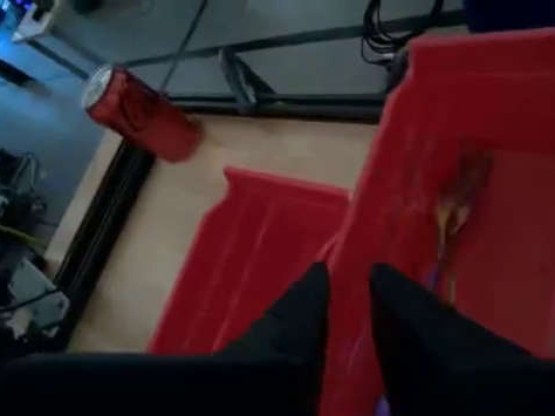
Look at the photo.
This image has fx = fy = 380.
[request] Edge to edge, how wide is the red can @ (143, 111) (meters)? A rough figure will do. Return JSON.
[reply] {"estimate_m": 0.06}
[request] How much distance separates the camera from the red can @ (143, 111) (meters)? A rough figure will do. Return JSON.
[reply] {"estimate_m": 0.41}
